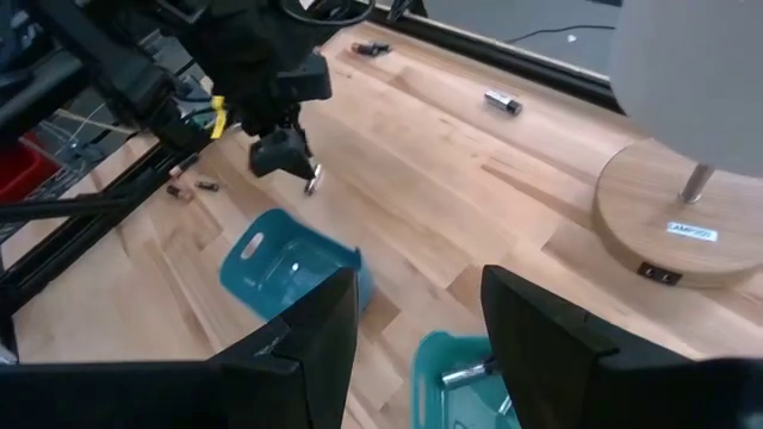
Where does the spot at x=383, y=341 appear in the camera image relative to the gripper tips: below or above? below
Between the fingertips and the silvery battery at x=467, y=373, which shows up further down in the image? the silvery battery at x=467, y=373
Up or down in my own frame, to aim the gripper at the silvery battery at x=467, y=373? down
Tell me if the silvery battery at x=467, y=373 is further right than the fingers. yep
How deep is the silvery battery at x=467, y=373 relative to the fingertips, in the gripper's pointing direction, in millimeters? 163 millimeters
